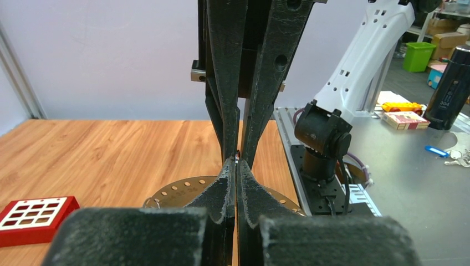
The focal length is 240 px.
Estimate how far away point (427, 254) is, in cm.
34.8
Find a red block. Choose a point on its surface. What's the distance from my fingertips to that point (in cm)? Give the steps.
Where the fingertips would meet: pixel (237, 163), depth ≈ 14.9 cm
Red block: pixel (31, 217), depth ≈ 35.6 cm
Ahead = object depth - fingertip depth = 35.6 - 14.9 = 20.7 cm
Right of the fingertips ≈ -31.0 cm
Down from the fingertips ≈ 10.6 cm
Total distance = √(ahead² + right² + down²) = √(20.7² + (-31.0)² + 10.6²) = 38.8 cm
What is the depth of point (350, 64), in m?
0.39
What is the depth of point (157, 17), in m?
0.61
